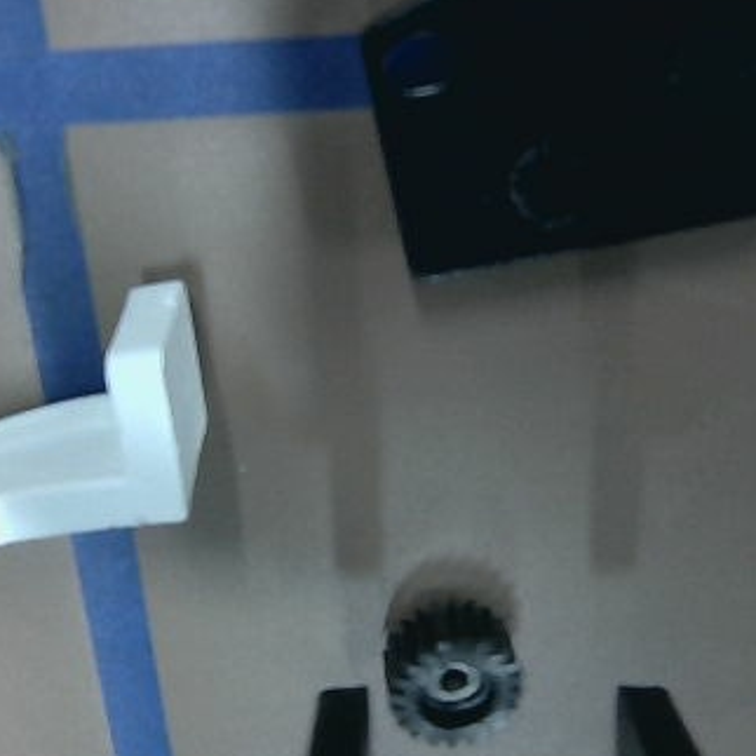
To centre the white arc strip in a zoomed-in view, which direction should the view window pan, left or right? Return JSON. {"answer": "left"}
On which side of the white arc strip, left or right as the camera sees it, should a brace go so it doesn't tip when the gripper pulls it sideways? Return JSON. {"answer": "right"}
